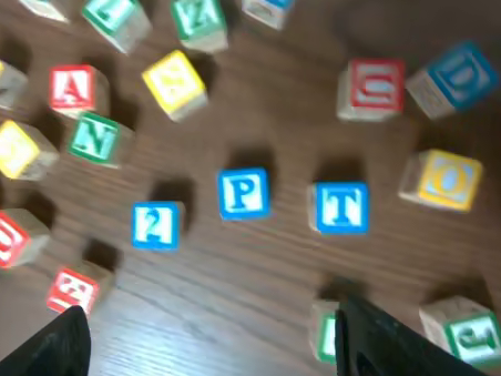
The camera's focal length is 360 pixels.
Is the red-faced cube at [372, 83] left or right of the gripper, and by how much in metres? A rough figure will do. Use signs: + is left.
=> -0.10
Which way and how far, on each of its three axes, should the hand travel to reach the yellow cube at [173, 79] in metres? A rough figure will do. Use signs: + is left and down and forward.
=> 0.02, -0.04, 0.17
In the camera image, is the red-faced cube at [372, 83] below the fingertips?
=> no
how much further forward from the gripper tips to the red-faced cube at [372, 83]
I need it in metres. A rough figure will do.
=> 0.16
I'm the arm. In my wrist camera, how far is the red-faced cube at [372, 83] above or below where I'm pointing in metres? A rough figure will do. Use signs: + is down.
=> -0.04
